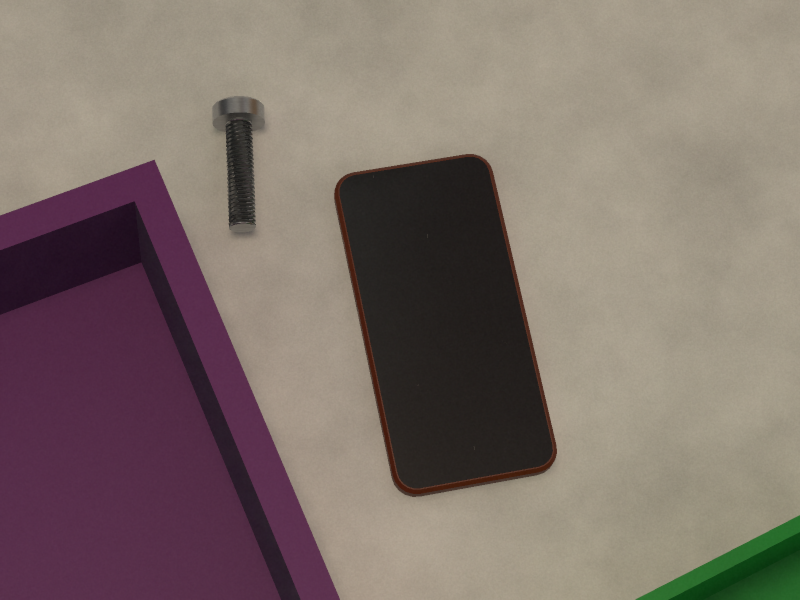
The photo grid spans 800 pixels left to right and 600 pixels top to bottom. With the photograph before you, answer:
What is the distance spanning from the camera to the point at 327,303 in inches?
37.09

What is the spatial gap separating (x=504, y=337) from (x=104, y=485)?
0.18 meters

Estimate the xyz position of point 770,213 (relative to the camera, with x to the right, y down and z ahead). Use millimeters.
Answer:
(164, -38, 971)

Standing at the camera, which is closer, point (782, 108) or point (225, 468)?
point (225, 468)

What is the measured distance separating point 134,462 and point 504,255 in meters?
0.18

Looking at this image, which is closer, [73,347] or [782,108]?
[73,347]

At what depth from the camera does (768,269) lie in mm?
962

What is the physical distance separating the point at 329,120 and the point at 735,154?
0.596 feet

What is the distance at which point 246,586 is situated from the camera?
897 millimetres

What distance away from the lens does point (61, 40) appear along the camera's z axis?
97.2 centimetres

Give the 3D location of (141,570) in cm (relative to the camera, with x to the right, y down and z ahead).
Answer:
(-10.6, 11.1, 89.6)

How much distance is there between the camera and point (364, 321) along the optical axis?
932 millimetres

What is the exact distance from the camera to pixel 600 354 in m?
0.94

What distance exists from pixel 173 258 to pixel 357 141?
0.446ft

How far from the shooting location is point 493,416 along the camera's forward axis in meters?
0.92

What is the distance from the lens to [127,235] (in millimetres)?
902

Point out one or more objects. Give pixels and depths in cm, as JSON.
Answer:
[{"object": "bolt", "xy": [239, 155], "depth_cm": 94.3}]
